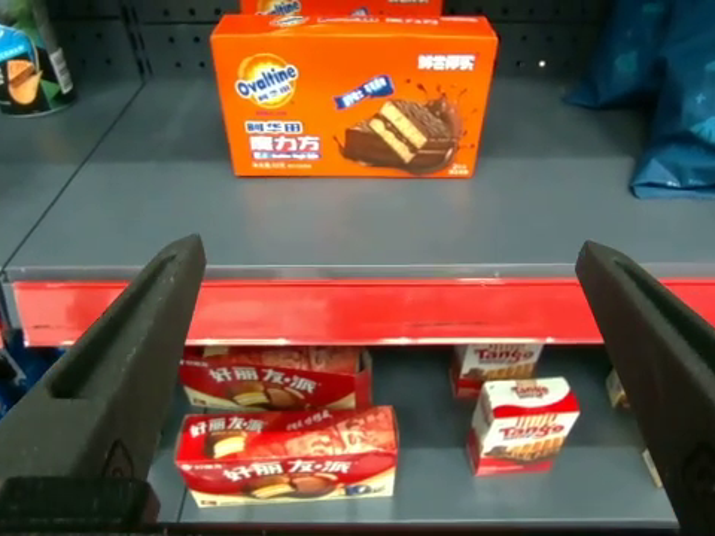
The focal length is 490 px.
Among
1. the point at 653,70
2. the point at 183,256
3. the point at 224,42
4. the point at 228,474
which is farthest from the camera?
the point at 228,474

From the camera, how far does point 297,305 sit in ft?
0.981

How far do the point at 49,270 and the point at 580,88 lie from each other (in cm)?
48.5

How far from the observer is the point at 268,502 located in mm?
610

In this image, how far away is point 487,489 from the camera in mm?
629

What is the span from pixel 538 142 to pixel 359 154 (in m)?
0.166

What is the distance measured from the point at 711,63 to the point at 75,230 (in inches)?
17.70

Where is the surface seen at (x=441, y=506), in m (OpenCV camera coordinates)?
(0.107, 0.302, 0.612)

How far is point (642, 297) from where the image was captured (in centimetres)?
10.0

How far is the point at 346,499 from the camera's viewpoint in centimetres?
61.6

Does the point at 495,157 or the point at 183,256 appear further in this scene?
the point at 495,157

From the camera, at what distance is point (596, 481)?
2.095ft

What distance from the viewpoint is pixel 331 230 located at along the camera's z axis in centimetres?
33.6

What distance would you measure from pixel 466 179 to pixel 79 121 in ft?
1.142

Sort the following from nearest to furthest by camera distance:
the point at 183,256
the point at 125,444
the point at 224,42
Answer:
the point at 125,444 < the point at 183,256 < the point at 224,42

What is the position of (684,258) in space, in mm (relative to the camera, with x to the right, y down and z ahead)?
(208, -6, 307)

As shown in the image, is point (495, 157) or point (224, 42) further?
point (495, 157)

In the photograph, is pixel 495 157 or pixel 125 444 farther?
pixel 495 157

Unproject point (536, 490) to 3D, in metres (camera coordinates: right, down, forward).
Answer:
(0.234, 0.290, 0.629)

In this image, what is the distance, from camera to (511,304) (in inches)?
11.88

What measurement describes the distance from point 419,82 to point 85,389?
31.5 centimetres

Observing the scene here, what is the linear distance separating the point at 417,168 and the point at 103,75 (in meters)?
0.359

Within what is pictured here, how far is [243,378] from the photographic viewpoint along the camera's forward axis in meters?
0.645
